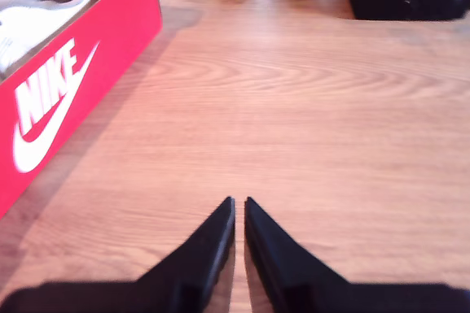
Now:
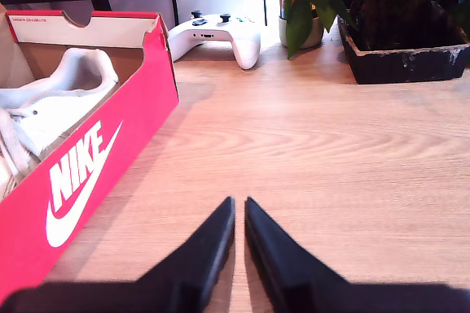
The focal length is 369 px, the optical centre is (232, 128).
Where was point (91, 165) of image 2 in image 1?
[64, 87]
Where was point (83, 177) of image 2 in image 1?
[55, 100]
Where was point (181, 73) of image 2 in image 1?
out of view
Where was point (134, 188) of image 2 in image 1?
[112, 115]
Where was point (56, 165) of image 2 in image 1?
[24, 84]
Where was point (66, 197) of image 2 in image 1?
[36, 120]
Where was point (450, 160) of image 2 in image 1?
[442, 102]
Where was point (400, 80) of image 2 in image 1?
[400, 18]
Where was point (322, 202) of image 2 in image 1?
[308, 138]
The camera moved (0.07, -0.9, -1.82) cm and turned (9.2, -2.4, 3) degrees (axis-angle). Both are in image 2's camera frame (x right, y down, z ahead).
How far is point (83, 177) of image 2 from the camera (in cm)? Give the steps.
In image 1: (55, 100)
Lens distortion: small
With the camera's turn undone = (55, 100) rotated by (-9.2, 2.4, -3) degrees = (74, 168)
Parallax in x = 74 - 83 = -9 px, too small to triangulate
Depth: about 29.5 cm
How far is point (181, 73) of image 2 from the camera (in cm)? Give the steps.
In image 1: out of view, so can't triangulate
Depth: about 52.1 cm
